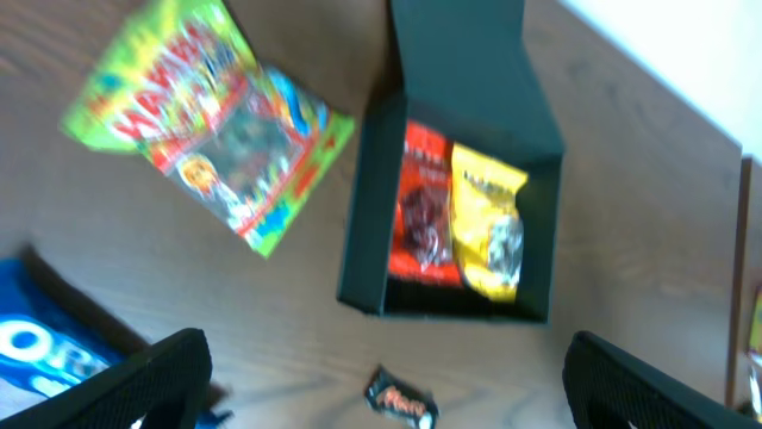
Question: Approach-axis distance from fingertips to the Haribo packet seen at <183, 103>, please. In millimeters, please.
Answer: 208 mm ahead.

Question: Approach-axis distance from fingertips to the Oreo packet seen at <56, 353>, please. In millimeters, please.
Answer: 99 mm ahead.

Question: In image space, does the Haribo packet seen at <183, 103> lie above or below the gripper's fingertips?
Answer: The Haribo packet seen at <183, 103> appears above the gripper's fingertips in the 2D image.

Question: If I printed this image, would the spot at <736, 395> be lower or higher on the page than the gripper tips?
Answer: The spot at <736, 395> is lower in the image.

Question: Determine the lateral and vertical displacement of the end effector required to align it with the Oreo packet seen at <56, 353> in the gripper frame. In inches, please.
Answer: The sideways and vertical offset from the gripper's axis to the Oreo packet seen at <56, 353> is 7.7 in to the left and 4.1 in down.

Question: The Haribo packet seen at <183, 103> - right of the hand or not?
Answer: no

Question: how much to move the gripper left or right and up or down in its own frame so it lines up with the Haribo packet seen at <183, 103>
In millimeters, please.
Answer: You'd move 141 mm to the left and 24 mm up.

